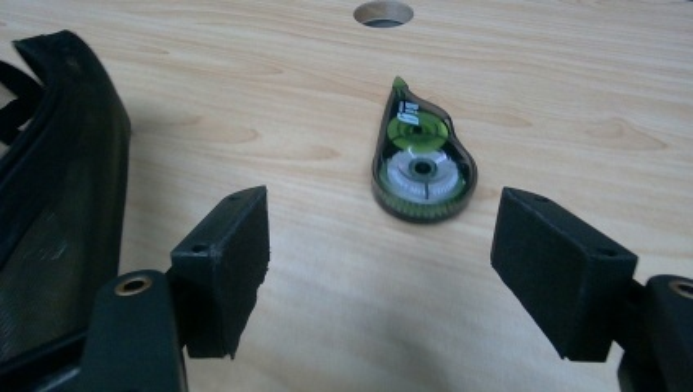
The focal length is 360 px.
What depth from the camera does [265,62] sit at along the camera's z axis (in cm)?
25.6

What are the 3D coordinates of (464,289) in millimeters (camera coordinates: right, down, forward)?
(48, 38, 144)

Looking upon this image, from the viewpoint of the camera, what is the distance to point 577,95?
21.6 cm

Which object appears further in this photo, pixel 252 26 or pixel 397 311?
pixel 252 26

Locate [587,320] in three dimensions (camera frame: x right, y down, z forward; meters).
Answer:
(0.047, 0.025, 0.069)

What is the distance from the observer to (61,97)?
11.1cm

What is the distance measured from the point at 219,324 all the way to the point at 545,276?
7.0cm

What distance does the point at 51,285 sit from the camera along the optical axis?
0.10 metres

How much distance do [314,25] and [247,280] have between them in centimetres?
25.8

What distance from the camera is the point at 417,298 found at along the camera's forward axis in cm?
14.3

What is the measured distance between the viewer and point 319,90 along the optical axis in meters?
0.23

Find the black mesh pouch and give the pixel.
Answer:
(49,203)

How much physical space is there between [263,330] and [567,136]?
185 mm

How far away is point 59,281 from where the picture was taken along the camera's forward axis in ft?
0.32

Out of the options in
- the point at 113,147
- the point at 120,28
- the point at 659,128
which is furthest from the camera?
the point at 120,28

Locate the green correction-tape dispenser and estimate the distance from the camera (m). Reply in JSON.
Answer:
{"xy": [420, 160], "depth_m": 0.169}

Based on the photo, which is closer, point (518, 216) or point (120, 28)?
point (518, 216)

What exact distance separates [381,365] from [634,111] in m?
0.20

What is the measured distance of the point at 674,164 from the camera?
0.588ft
